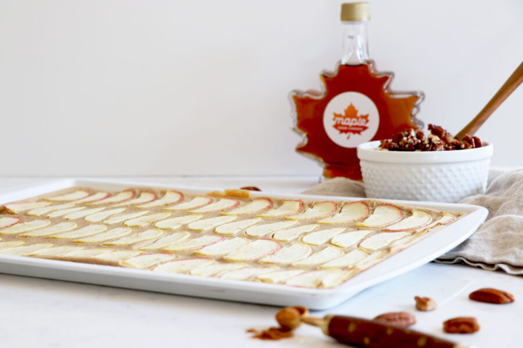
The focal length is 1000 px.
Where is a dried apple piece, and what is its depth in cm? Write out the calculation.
Location: (51, 229)
Edge pixels: (18, 236), (77, 225)
Apparent size = sqrt((77 - 18)**2 + (236 - 225)**2) = 60 px
Actual size ~ 4.5 cm
Distance from the camera = focal length * actual size / apparent size = 1000 * 4.5 / 60 = 75.0 cm
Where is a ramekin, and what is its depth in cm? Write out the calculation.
Location: (423, 173)
Edge pixels: (362, 173), (487, 174)
Apparent size = sqrt((487 - 362)**2 + (174 - 173)**2) = 125 px
Actual size ~ 10.2 cm
Distance from the camera = focal length * actual size / apparent size = 1000 * 10.2 / 125 = 81.6 cm
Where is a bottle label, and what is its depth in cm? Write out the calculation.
Location: (351, 119)
Edge pixels: (326, 131), (375, 107)
Apparent size = sqrt((375 - 326)**2 + (131 - 107)**2) = 55 px
Actual size ~ 5.4 cm
Distance from the camera = focal length * actual size / apparent size = 1000 * 5.4 / 55 = 98.2 cm
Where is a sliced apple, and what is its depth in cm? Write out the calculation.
Location: (194, 243)
Edge pixels: (163, 249), (222, 237)
Apparent size = sqrt((222 - 163)**2 + (249 - 237)**2) = 60 px
Actual size ~ 4.2 cm
Distance from the camera = focal length * actual size / apparent size = 1000 * 4.2 / 60 = 70.0 cm
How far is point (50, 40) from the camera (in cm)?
109.4
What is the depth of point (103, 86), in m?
1.095
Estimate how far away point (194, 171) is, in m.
1.102
